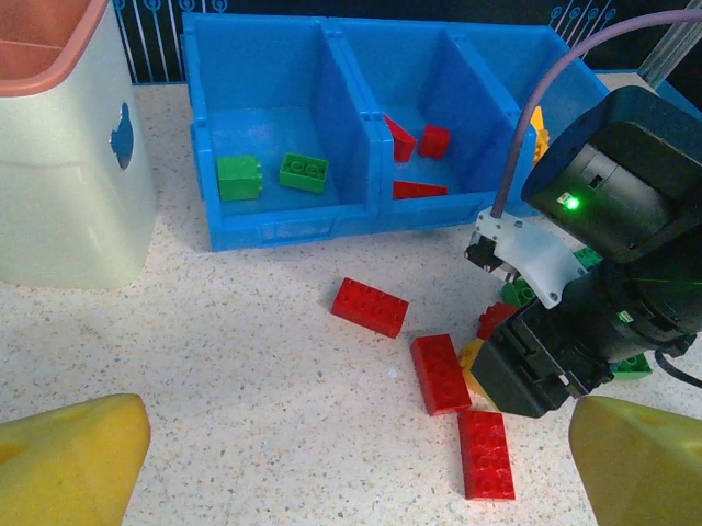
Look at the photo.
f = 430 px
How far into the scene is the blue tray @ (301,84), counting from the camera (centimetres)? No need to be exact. 51 centimetres
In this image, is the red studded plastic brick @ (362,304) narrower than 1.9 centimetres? no
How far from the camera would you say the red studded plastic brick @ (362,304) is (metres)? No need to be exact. 0.38 metres
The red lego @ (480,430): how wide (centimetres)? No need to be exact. 4 centimetres
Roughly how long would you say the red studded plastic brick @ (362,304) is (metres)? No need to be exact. 0.06 metres
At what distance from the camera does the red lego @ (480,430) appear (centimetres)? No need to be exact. 34 centimetres
